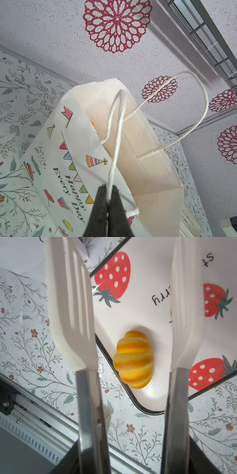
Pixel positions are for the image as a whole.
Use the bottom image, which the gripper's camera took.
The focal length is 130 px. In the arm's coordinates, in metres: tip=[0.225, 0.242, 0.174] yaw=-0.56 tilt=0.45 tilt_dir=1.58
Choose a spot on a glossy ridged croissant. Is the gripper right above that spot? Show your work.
Glossy ridged croissant: at (133, 359)
Spot straight below the gripper: (155, 373)
Gap right in the image: about -0.028 m
Gap up in the image: about 0.031 m
Image right, in the arm's axes = (cos(yaw), sin(yaw)) = (cos(-0.56), sin(-0.56)) = (0.847, -0.531)
Image up, in the arm's axes = (-sin(yaw), cos(yaw)) = (0.531, 0.847)
Move = gap right * image right + gap up * image up = -0.028 * (0.847, -0.531) + 0.031 * (0.531, 0.847) = (-0.007, 0.041) m
Target = tip + move = (0.225, 0.242) + (-0.007, 0.041) = (0.218, 0.283) m
Distance to move = sqrt((-0.007)^2 + 0.041^2) = 0.042 m
Lined up (within 0.02 m)? 0.042 >= 0.02, so no
